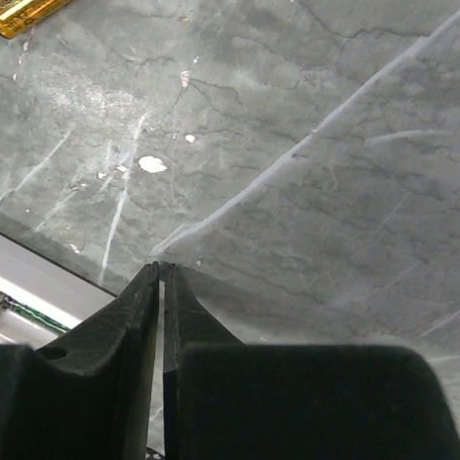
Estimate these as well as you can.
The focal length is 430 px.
Query: How deep is the gold battery relative to the fingertips, in the gripper's pointing direction? (in centimetres)
Result: 3.5 centimetres.
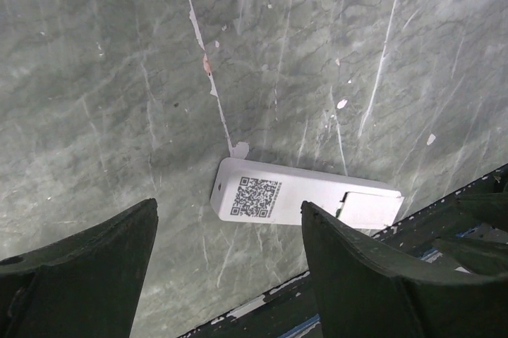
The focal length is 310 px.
Query: How deep is the square QR-style code relative to the fingertips, in the gripper's pointing direction? (in centimetres)
Result: 2.5 centimetres.
